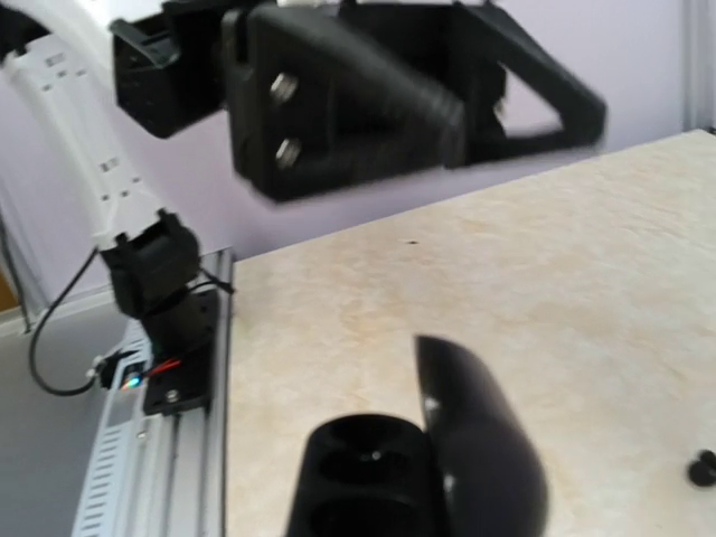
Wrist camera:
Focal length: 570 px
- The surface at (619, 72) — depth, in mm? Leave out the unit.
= 760
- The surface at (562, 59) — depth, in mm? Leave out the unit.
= 738
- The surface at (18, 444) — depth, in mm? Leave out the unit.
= 518
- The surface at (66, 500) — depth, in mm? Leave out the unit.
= 440
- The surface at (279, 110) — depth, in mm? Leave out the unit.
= 173
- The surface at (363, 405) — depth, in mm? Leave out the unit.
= 464
